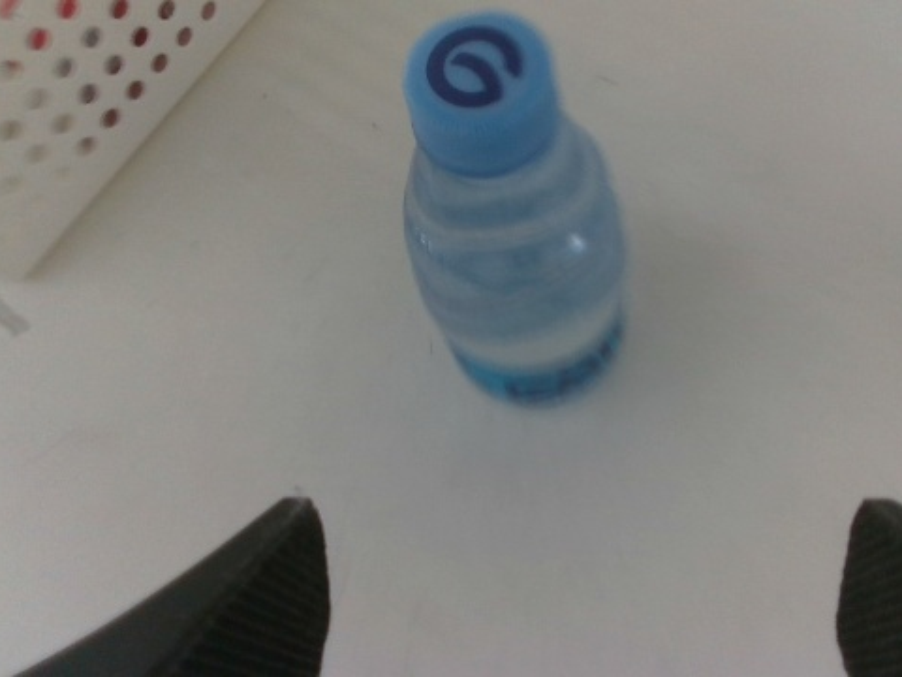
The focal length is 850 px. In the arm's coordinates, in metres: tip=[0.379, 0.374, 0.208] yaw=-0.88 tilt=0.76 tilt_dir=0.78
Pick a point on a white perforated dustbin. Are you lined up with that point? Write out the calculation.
White perforated dustbin: at (64, 113)
Going straight down, the gripper lands at: (600, 648)
Gap right in the picture: about -0.199 m
Gap up in the picture: about 0.186 m
Picture right, in the arm's axes = (cos(yaw), sin(yaw)) = (cos(-0.88), sin(-0.88)) = (0.637, -0.771)
Picture up, in the arm's axes = (-sin(yaw), cos(yaw)) = (0.771, 0.637)
Move = gap right * picture right + gap up * picture up = -0.199 * (0.637, -0.771) + 0.186 * (0.771, 0.637) = (0.017, 0.272) m
Goal = tip + move = (0.379, 0.374) + (0.017, 0.272) = (0.396, 0.646) m
Distance to move = sqrt(0.017^2 + 0.272^2) = 0.273 m
Lined up (within 0.02 m)? 0.273 >= 0.02, so no
